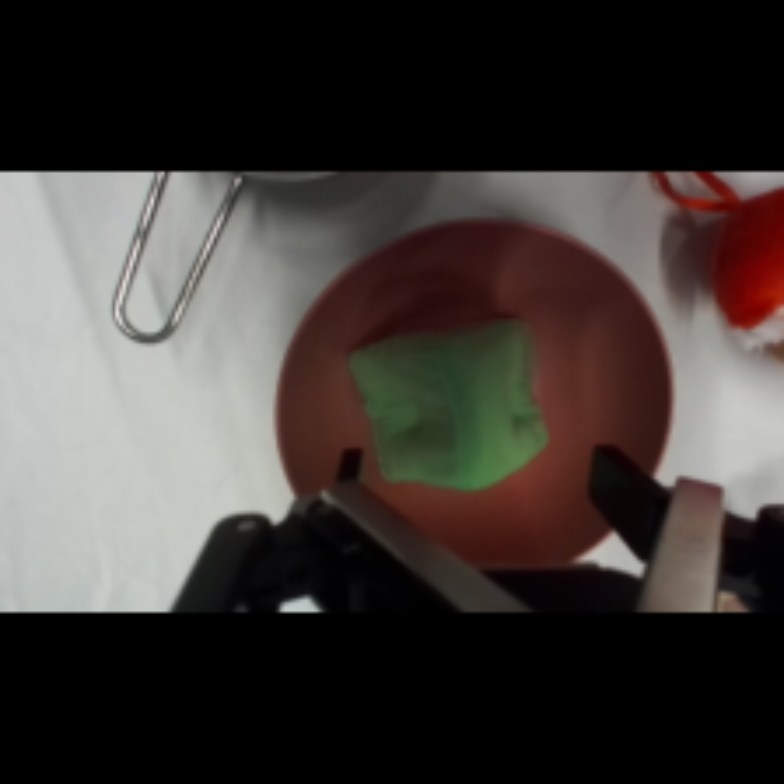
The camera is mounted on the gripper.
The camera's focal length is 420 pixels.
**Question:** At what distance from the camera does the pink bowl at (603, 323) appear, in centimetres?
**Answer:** 19.5 centimetres

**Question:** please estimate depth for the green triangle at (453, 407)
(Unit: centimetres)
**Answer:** 20.5 centimetres

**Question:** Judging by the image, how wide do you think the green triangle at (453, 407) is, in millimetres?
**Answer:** 83 millimetres

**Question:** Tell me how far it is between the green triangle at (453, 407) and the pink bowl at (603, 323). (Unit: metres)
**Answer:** 0.079 metres

